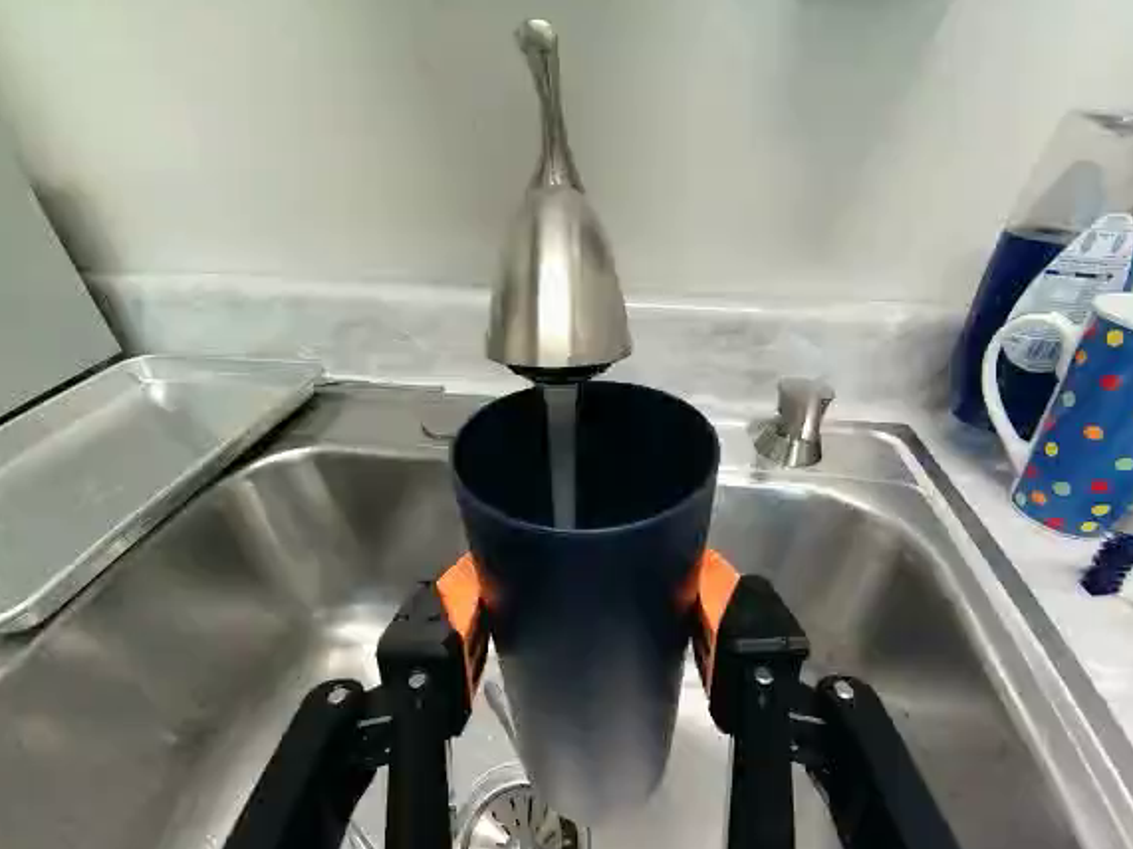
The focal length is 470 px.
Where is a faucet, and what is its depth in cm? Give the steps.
Location: (786, 439)
Edge pixels: (781, 462), (800, 377)
Apparent size = √((800 − 781)² + (462 − 377)²) = 87 px
Real size ≈ 6.9 cm
Distance from the camera = focal length × real size ÷ apparent size = 470 × 6.9 ÷ 87 = 37.3 cm
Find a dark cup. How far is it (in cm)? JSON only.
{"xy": [588, 602], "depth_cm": 12.2}
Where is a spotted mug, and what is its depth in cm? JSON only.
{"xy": [1120, 423], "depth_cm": 27.3}
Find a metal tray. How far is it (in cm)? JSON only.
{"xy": [44, 498], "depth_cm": 34.6}
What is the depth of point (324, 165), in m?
0.41
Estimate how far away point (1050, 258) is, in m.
0.31
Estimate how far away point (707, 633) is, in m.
0.14
